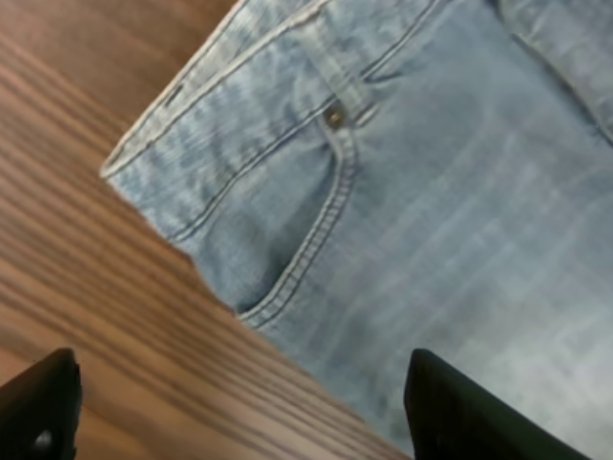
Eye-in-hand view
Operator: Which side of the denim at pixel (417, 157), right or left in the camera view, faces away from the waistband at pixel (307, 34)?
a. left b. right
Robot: b. right
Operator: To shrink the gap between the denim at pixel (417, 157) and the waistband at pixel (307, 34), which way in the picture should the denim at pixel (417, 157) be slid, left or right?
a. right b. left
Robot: b. left
